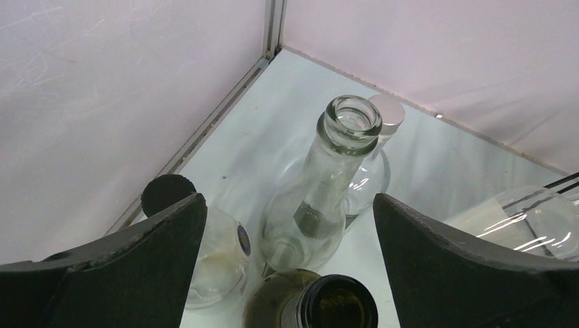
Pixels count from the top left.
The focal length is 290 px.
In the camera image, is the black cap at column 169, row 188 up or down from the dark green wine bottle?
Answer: up
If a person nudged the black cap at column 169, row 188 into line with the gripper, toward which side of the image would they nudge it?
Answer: right
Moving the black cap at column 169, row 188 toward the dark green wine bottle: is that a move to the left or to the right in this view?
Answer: right
